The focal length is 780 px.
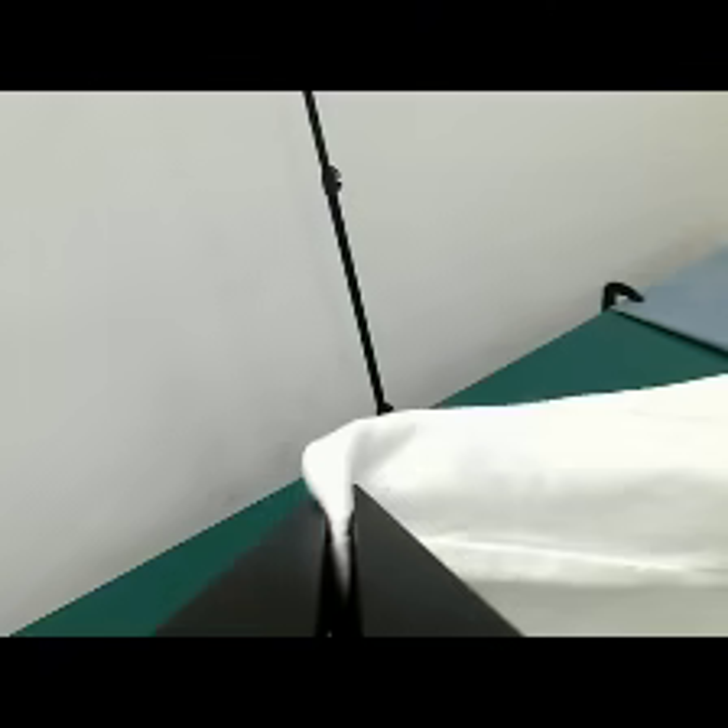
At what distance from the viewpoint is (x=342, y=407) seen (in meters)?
0.676
